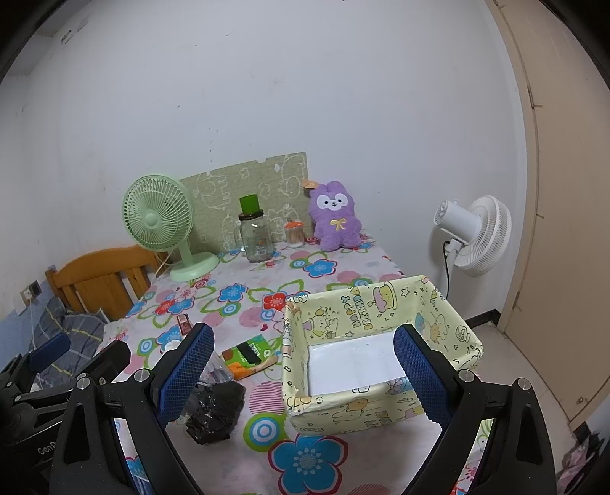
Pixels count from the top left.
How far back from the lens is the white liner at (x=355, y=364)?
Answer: approx. 0.29 m
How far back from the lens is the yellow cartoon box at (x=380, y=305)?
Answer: approx. 0.30 m
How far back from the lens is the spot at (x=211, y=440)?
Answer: approx. 0.20 m
